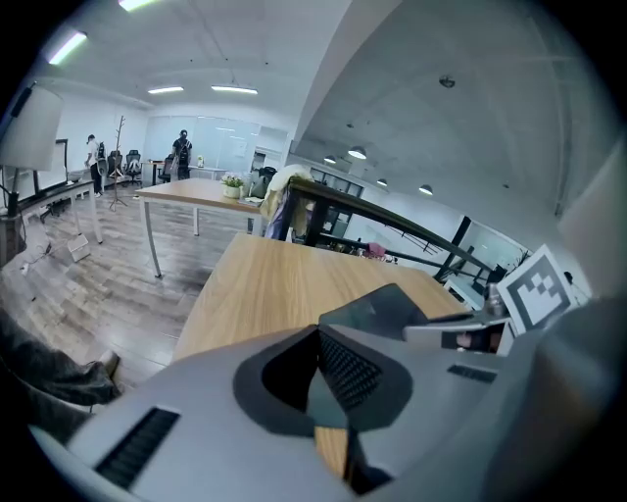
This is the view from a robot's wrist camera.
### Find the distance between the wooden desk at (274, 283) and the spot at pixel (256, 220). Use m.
Approximately 0.678 m.

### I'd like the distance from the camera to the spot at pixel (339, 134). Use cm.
Approximately 443.8 cm.

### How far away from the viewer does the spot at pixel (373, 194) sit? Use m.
Approximately 7.005 m.

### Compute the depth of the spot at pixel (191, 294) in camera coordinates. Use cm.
Approximately 99.0 cm.

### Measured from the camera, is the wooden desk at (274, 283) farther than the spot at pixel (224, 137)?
Nope.

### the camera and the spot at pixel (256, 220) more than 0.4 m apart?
Yep.

